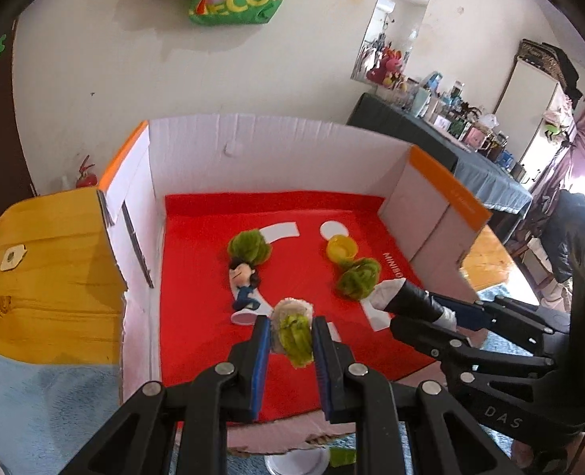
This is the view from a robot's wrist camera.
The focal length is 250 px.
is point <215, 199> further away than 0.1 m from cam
yes
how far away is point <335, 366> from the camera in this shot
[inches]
3.1 in from the camera.
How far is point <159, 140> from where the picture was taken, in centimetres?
I'd estimate 17.6 cm.
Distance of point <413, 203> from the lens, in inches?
It's roughly 10.2 in from the lens.
